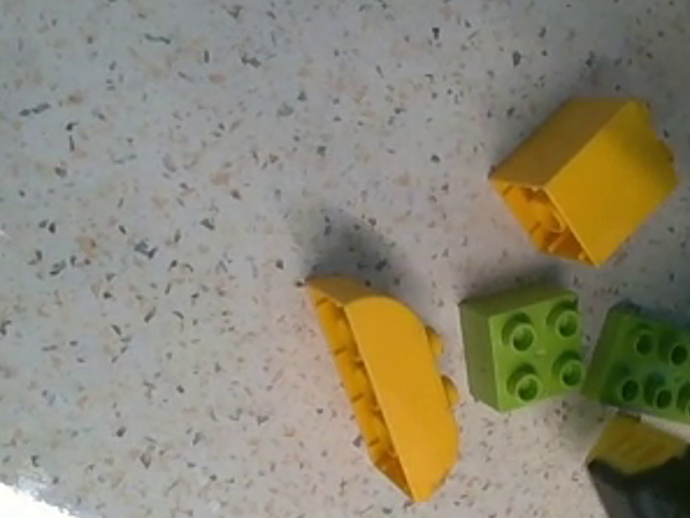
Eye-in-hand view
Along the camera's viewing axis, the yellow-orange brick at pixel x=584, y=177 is 9.9 in out.
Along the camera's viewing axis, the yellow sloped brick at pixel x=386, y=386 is 9.4 in out.
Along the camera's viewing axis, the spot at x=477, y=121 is 10.7 in out.
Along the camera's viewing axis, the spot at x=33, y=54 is 8.9 in out.
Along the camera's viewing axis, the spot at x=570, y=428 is 11.9 in out.
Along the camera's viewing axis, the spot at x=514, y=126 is 10.9 in out.
